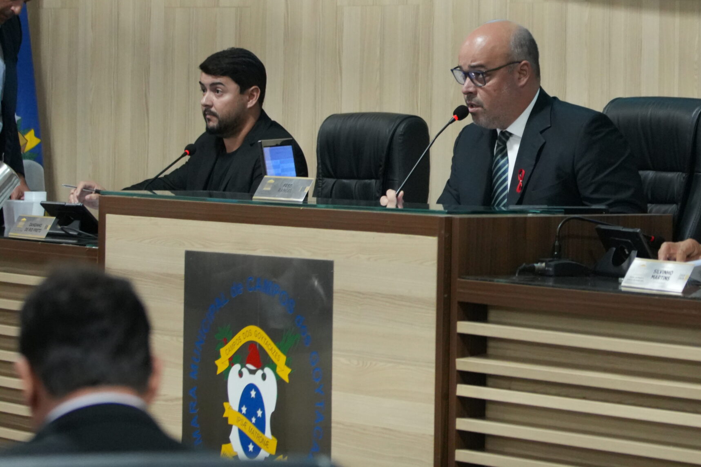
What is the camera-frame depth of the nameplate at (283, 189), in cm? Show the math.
Opposite edges: (257, 187), (310, 190)
Actual size parallel to the image plane ≈ 13.2 cm
Size in the image = √((310 - 257)² + (190 - 187)²) = 53 px
Focal length ≈ 3040 px
Depth = focal length × actual size / size in the image = 3040 × 13.2 / 53 = 757.1 cm
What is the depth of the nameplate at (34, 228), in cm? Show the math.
Opposite edges: (7, 234), (55, 217)
Actual size parallel to the image plane ≈ 14.2 cm
Size in the image = √((55 - 7)² + (234 - 217)²) = 51 px
Depth = focal length × actual size / size in the image = 3040 × 14.2 / 51 = 846.4 cm
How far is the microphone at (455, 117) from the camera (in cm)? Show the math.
Opposite edges: (468, 108), (395, 190)
Actual size parallel to the image plane ≈ 26.6 cm
Size in the image = √((468 - 395)² + (190 - 108)²) = 110 px
Depth = focal length × actual size / size in the image = 3040 × 26.6 / 110 = 735.1 cm
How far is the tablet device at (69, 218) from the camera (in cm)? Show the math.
Opposite edges: (45, 210), (97, 221)
Actual size parallel to the image plane ≈ 15.3 cm
Size in the image = √((97 - 45)² + (221 - 210)²) = 53 px
Depth = focal length × actual size / size in the image = 3040 × 15.3 / 53 = 877.6 cm
